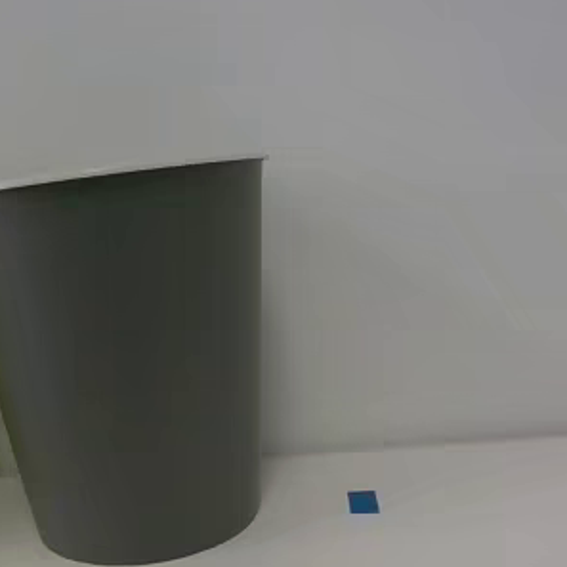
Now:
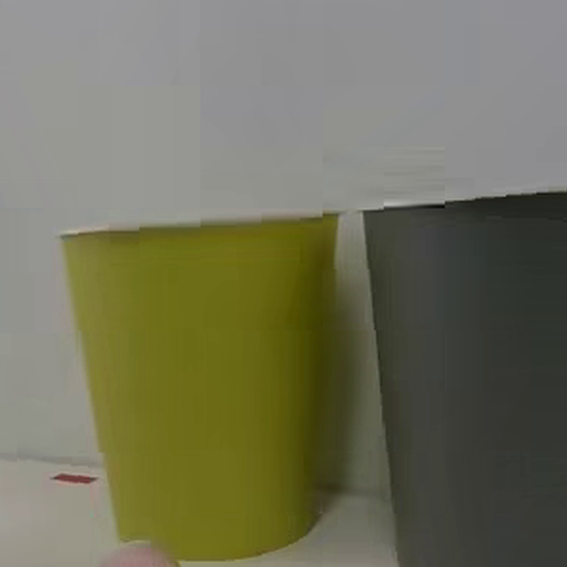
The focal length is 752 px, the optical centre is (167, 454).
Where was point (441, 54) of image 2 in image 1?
[6, 48]
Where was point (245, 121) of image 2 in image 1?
out of view
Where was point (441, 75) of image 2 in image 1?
[10, 68]
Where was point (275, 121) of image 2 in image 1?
out of view
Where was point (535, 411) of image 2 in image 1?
[115, 378]
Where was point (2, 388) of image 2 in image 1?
out of view
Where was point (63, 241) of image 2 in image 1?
out of view
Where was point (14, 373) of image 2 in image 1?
out of view
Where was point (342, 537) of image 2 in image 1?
out of view
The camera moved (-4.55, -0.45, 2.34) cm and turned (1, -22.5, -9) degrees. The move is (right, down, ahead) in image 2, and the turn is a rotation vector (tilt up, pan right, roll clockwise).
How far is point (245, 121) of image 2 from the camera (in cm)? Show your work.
In image 1: out of view, so can't triangulate
Depth by eye ~ 58.8 cm
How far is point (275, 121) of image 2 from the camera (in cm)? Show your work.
In image 1: out of view, so can't triangulate
Depth by eye ~ 57.5 cm
